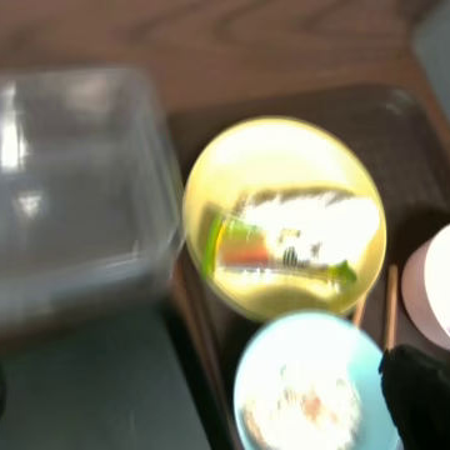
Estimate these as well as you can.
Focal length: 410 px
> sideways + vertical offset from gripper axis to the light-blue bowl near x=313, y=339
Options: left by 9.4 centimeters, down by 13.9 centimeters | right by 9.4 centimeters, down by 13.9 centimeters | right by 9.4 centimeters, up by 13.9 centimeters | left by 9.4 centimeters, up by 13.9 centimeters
right by 9.4 centimeters, down by 13.9 centimeters
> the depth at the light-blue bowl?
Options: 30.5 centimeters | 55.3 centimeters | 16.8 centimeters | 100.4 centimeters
30.5 centimeters
